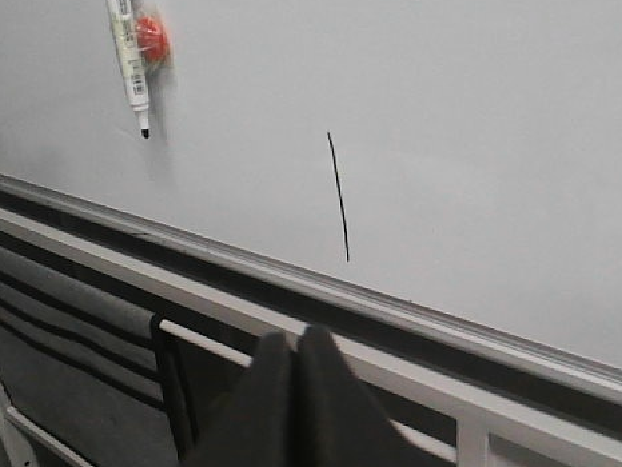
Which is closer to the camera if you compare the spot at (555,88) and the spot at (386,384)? the spot at (555,88)
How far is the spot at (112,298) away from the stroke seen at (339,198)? 12.8 inches
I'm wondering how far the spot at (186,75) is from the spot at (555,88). 9.5 inches
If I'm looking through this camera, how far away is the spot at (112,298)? 24.9 inches
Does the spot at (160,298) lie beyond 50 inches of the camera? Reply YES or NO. NO
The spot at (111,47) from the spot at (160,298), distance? 8.9 inches
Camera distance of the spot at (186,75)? 17.0 inches
